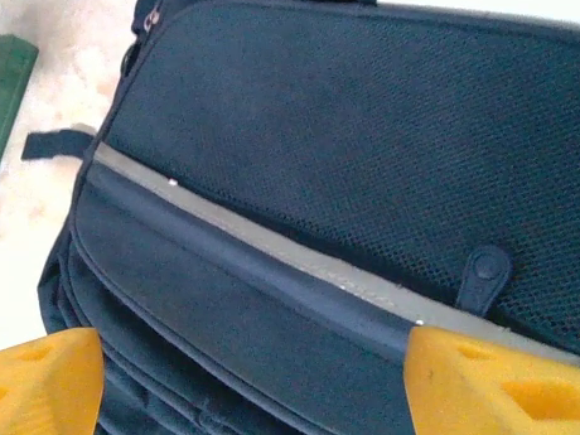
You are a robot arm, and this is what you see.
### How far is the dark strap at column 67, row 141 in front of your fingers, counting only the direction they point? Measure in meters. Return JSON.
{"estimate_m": 0.295}

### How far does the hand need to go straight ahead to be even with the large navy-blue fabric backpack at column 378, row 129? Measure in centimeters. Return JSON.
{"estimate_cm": 11.5}

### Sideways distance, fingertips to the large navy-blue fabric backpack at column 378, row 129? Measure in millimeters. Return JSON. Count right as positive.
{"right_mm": 51}

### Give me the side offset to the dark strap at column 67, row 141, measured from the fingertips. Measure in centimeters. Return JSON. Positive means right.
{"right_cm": -14.6}

